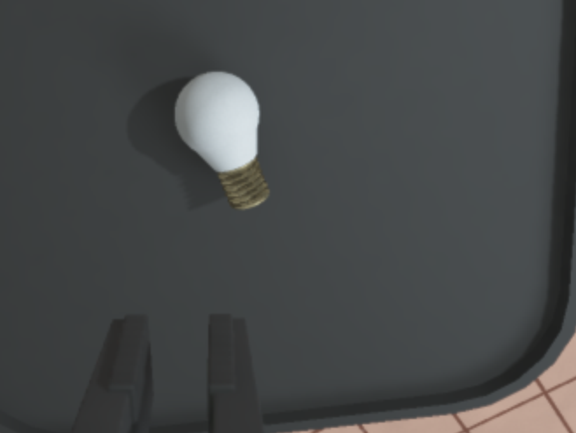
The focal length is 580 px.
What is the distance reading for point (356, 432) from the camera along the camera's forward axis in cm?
30.4

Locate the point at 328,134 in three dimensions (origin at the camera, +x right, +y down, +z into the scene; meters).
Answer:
(0.015, -0.033, 0.232)

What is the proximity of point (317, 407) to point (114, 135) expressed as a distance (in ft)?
0.542

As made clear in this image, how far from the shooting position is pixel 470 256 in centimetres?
26.2

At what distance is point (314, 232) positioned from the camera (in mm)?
250

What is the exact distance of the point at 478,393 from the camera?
28.9 centimetres

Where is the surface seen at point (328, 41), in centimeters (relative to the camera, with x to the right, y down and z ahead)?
(1.5, -6.6, 21.6)

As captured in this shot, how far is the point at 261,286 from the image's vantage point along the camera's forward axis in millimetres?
259

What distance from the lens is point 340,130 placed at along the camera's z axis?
0.761ft

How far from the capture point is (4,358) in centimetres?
26.4

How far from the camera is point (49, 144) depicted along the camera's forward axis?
222mm
